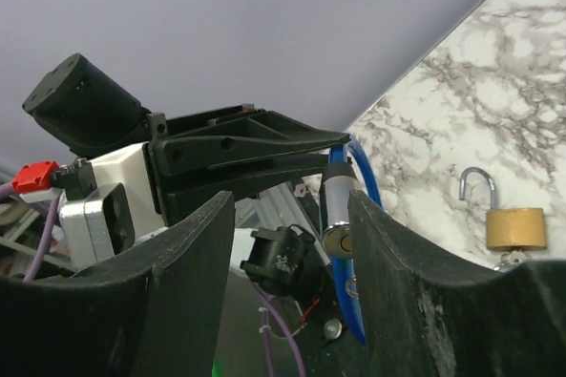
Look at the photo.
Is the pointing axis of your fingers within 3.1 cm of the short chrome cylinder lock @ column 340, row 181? no
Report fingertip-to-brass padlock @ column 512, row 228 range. about 41.0 cm
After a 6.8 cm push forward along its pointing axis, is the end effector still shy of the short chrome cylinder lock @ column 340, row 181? no
